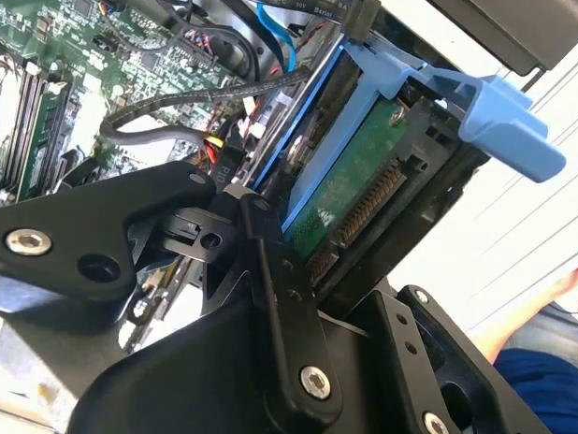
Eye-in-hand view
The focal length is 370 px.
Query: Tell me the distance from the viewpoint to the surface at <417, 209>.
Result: 9.7 cm
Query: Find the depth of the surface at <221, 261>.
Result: 11.5 cm
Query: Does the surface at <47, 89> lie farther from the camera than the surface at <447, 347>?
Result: yep
